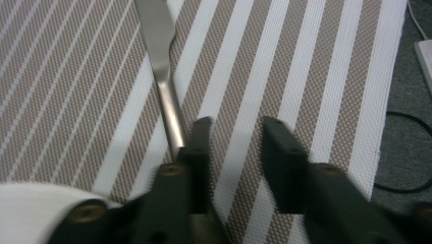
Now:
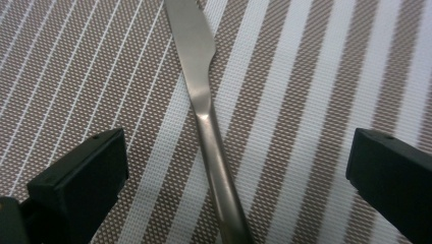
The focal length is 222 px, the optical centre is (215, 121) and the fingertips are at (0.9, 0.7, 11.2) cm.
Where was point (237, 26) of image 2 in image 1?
[192, 20]
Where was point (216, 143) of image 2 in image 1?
[173, 105]
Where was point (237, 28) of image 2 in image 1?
[193, 21]
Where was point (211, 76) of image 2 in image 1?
[171, 54]
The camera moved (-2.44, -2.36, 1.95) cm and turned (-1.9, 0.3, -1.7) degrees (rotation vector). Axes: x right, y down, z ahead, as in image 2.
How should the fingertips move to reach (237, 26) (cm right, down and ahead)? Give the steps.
Same point in image 1: (192, 20)
Lens distortion: small
Without the rotation = (192, 20) rotated by (1.9, -0.3, 1.7) degrees = (194, 10)
Disparity in x = 194 - 237 = -43 px
Pixels from centre = 194 - 215 = -21 px
Depth = (focal length × move right - pixels from centre × move ahead) / disparity = (222 × (-2.44) - (-21) × 1.95) / (-43) = (-541.68 - (-40.95)) / (-43) = -500.73 / (-43) = 11.6 cm
Right of the camera = (x - centre x) × depth / focal length = (237 - 215) × 11.6 / 222 = 1.1 cm
Down from the camera = (y - centre y) × depth / focal length = (26 - 121) × 11.6 / 222 = -5.0 cm
From the fingertips = (right, down, depth) - fingertips = (1.1, -5.0, 11.6) - (0.9, 0.7, 11.2) = (0.2, -5.7, 0.4) cm
Between the fingers? no
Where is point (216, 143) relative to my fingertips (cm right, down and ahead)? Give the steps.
Same point in image 1: (173, 105)
Lens distortion: small
Without the rotation = (173, 105) rotated by (1.9, -0.3, 1.7) degrees = (172, 96)
Disparity in y = 96 - 143 = -47 px
Pixels from centre = 96 - 121 = -25 px
Depth = (focal length × move down - pixels from centre × move ahead) / disparity = (222 × (-2.36) - (-25) × 1.95) / (-47) = (-523.92 - (-48.75)) / (-47) = -475.17 / (-47) = 10.1 cm
Right of the camera = (x - centre x) × depth / focal length = (216 - 215) × 10.1 / 222 = 0.0 cm
Down from the camera = (y - centre y) × depth / focal length = (143 - 121) × 10.1 / 222 = 1.0 cm
From the fingertips = (right, down, depth) - fingertips = (0.0, 1.0, 10.1) - (0.9, 0.7, 11.2) = (-0.9, 0.3, -1.1) cm
Between the fingers? yes
